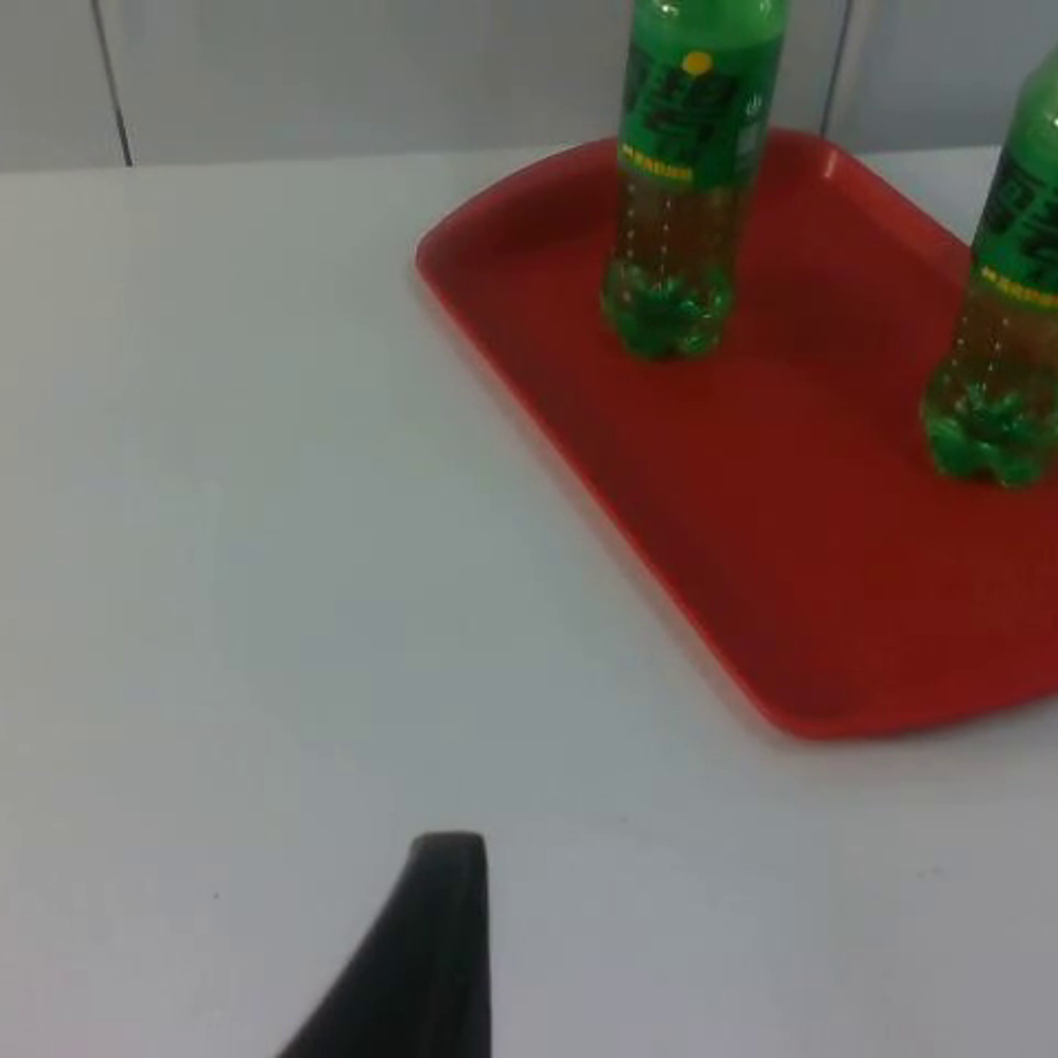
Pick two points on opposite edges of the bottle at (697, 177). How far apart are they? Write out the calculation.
Actual span ≈ 5.5 cm
Edges: (621, 167), (750, 184)
Span in pixels = √((750 - 621)² + (184 - 167)²) = 130 px
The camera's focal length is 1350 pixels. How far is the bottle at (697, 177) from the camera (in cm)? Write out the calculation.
Depth = focal length · actual span / span in pixels = 1350 · 5.5 / 130 = 57.1 cm
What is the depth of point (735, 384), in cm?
62.3
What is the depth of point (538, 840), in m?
0.459
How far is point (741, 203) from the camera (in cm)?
58.5
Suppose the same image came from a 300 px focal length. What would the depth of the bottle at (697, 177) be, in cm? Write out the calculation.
Depth = focal length · actual span / span in pixels = 300 · 5.5 / 130 = 12.7 cm
